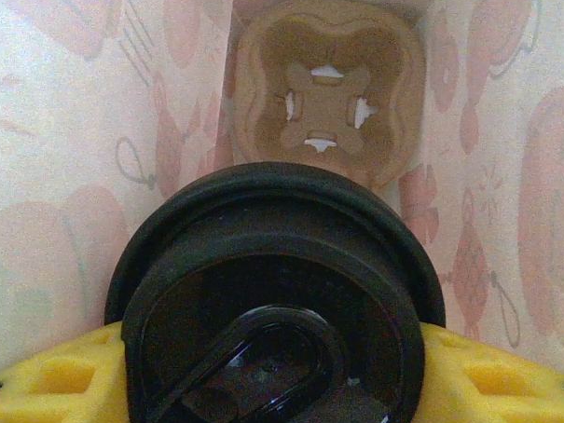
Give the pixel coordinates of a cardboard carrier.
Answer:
(326, 89)

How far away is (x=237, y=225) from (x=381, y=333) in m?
0.039

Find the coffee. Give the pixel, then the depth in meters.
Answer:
(272, 295), 0.079 meters

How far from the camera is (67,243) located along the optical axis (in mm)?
84

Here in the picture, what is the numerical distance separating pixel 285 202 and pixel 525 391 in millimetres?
60

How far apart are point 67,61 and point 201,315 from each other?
61 mm

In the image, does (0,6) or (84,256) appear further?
(84,256)

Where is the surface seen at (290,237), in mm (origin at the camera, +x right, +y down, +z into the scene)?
(2, 5, 73)

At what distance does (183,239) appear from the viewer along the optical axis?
81mm

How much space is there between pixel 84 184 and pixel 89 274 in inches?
0.90

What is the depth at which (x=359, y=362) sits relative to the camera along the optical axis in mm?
82

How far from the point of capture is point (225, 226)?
78mm

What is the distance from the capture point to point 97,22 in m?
0.084

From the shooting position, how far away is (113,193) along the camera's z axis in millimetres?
100

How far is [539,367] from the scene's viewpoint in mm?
70

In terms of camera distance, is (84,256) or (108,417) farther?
(84,256)

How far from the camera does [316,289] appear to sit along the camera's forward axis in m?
0.078

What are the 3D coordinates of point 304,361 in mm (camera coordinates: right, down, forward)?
(5, 35, 84)
